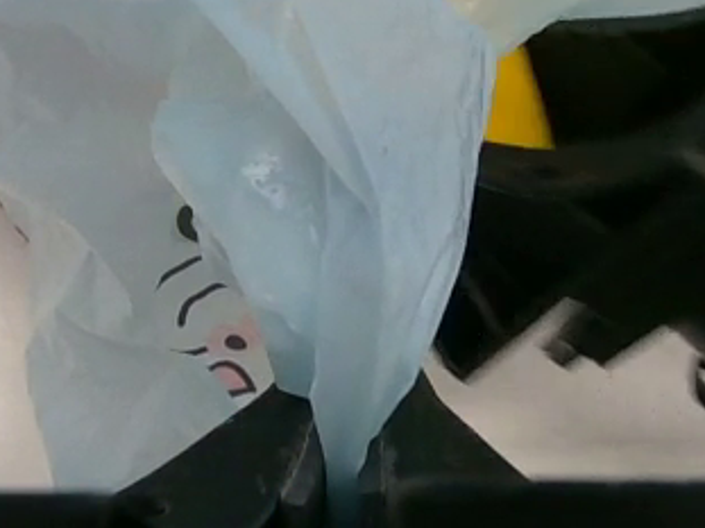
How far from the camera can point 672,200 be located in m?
0.165

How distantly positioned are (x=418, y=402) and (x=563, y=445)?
28.8cm

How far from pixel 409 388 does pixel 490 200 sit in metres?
0.085

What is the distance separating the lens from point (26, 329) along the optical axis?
0.308m

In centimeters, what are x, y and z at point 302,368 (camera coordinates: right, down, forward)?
(-0.6, 1.3, 11.3)

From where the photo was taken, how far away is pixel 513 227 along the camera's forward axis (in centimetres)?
18.7

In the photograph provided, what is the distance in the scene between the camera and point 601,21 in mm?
232

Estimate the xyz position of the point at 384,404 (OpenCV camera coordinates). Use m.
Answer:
(0.004, 0.016, 0.103)

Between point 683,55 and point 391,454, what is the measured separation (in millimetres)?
177

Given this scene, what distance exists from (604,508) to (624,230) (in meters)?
0.147

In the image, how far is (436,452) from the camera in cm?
9.0

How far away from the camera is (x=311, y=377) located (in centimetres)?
11.2

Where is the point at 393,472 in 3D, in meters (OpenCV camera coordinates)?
(0.004, 0.020, 0.085)

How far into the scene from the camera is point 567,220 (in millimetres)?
176

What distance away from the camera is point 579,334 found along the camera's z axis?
205 millimetres

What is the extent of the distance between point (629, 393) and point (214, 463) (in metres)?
0.332

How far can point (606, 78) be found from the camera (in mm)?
242
